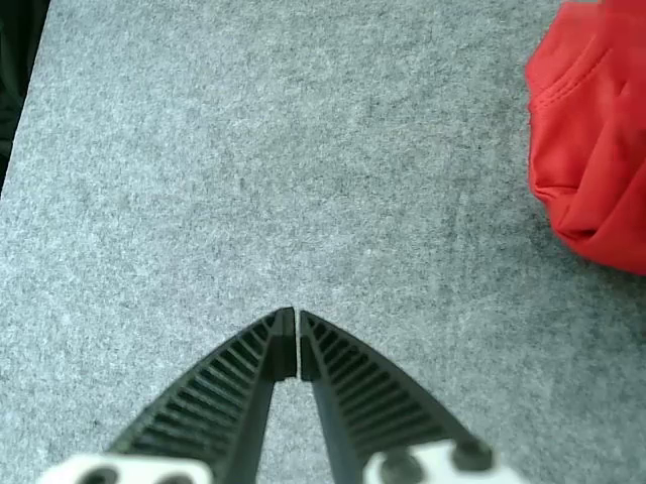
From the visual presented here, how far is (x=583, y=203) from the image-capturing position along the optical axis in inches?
7.30

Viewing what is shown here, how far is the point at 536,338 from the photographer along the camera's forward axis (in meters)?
0.22

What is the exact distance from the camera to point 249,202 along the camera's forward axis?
290 mm

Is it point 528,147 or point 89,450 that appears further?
point 89,450

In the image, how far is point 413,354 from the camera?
236 millimetres

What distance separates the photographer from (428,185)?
24.7cm

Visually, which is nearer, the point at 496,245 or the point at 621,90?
the point at 621,90

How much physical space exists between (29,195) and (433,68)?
1.064 ft

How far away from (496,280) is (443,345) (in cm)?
4.2

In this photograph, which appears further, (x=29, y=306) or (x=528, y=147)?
(x=29, y=306)

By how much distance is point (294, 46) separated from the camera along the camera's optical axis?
296 millimetres

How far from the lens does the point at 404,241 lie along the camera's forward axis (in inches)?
9.74

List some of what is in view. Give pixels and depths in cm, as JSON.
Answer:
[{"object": "red shirt", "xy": [596, 151], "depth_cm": 18.1}]

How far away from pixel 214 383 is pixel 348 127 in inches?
7.93

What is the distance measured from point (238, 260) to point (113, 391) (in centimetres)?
12.5

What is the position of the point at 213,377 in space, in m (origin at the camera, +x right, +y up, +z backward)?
(-0.024, -0.030, -0.103)

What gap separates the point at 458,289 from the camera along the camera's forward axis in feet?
0.77

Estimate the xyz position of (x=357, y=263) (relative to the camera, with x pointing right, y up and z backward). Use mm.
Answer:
(21, -12, -255)
